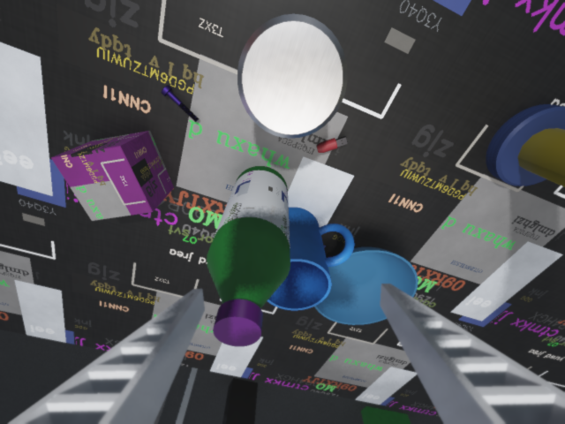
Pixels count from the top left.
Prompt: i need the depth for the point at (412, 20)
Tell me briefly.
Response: Its depth is about 23.8 centimetres.

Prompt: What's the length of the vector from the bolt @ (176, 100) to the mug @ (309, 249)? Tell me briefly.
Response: 21.1 centimetres

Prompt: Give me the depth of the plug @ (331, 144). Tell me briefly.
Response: That's 28.5 centimetres.

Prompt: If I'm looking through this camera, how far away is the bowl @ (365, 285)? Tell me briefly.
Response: Roughly 41.0 centimetres.

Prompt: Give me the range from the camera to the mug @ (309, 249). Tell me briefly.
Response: Somewhere near 26.8 centimetres.

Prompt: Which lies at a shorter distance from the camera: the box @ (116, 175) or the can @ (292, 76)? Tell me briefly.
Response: The closer one is the can.

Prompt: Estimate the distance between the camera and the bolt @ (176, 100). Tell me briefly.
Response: 26.6 centimetres from the camera.

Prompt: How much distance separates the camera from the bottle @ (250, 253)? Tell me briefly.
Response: 18.2 centimetres, roughly.

